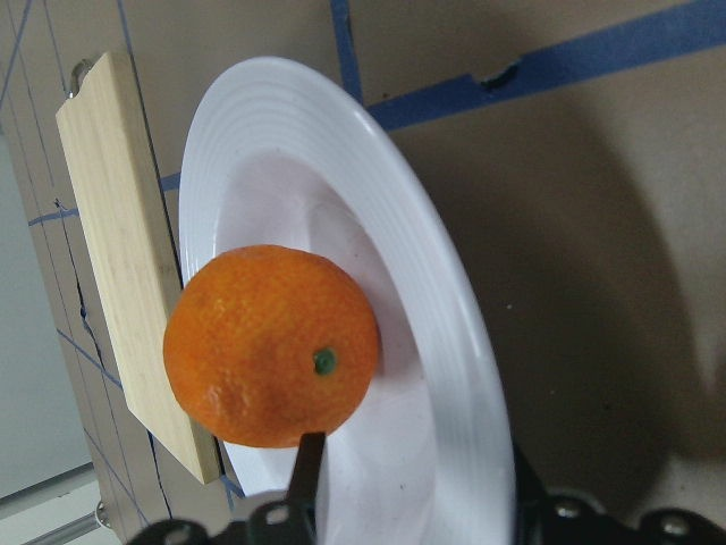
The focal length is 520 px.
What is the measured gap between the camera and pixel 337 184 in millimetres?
147

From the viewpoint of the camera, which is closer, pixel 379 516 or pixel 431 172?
pixel 431 172

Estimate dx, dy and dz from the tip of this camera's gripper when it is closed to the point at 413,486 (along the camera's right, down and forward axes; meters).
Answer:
(0.006, 0.021, 0.036)

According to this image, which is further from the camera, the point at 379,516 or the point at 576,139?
the point at 379,516

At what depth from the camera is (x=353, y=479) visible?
0.226m

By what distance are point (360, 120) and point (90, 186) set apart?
1.453ft

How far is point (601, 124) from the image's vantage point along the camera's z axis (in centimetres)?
12.0

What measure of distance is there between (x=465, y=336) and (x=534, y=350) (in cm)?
4.3

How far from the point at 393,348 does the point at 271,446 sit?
5.4 cm

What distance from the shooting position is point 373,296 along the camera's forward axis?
188 mm

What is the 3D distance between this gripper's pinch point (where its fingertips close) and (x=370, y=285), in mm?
62

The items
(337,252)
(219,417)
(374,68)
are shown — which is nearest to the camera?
(219,417)

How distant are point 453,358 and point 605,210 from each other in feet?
0.165

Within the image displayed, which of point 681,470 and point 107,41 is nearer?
point 681,470

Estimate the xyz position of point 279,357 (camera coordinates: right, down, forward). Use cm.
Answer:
(-2.5, 2.5, 14.7)

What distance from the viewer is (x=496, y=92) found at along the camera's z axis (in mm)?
139

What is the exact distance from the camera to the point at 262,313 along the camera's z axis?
0.150m

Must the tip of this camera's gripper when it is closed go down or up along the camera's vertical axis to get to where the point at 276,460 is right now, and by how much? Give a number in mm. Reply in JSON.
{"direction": "down", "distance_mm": 30}

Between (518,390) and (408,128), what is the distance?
0.087 meters

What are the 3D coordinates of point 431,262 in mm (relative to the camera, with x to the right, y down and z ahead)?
(14, -1, 118)

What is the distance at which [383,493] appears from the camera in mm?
212

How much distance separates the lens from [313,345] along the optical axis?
15.2 cm

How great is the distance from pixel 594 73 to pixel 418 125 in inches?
2.25

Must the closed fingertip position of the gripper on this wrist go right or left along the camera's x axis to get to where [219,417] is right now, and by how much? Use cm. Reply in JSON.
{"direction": "left", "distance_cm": 5.4}

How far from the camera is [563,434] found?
14.7 cm

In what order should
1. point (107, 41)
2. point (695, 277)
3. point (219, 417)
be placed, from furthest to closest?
point (107, 41) → point (219, 417) → point (695, 277)

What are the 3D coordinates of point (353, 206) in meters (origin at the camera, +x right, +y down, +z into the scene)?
(-0.004, -0.017, 0.141)
